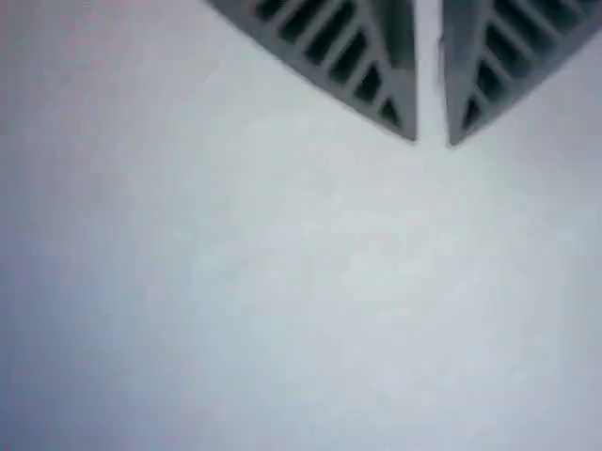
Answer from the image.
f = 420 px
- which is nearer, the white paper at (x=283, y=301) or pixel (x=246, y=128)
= white paper at (x=283, y=301)
